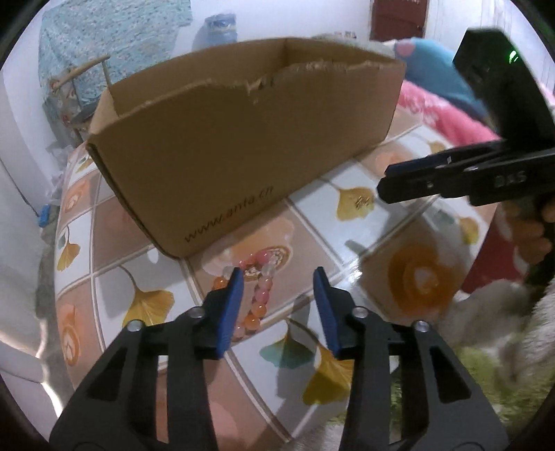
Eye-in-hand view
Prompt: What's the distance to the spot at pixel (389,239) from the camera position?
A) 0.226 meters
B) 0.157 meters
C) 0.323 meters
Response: B

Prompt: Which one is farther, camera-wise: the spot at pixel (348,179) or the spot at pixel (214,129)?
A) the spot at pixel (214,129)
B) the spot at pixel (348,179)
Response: B

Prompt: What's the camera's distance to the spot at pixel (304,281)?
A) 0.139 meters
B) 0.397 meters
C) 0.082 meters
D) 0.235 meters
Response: A

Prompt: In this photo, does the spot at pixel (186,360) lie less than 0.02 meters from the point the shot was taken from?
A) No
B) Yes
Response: A

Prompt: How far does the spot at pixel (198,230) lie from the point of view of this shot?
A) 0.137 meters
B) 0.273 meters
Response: A

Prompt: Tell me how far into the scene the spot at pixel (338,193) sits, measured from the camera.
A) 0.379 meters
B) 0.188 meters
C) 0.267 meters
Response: B

